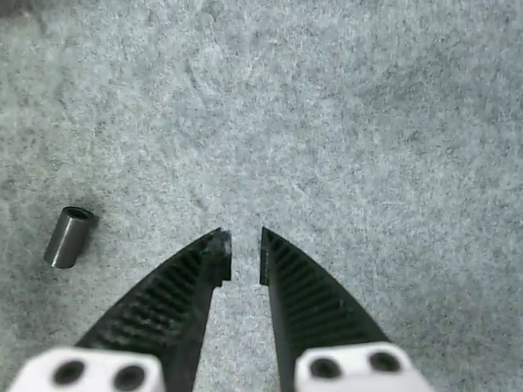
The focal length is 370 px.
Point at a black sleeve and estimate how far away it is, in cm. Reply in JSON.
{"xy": [70, 237], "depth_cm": 21.8}
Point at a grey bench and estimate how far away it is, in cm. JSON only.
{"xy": [393, 122], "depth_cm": 20.6}
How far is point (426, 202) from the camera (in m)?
0.212
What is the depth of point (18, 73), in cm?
21.8
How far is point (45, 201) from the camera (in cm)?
23.0
